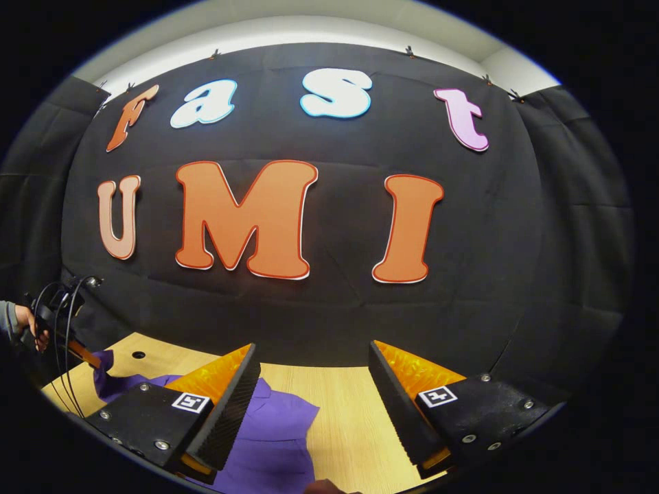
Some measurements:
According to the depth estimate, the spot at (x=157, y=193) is 42 cm from the camera.
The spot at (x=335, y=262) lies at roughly 51 cm from the camera.
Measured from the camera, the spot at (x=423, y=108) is 45 cm away.
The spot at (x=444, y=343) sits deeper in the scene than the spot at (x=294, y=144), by 18 cm.
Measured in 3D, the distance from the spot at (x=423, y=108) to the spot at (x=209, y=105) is 58 cm.
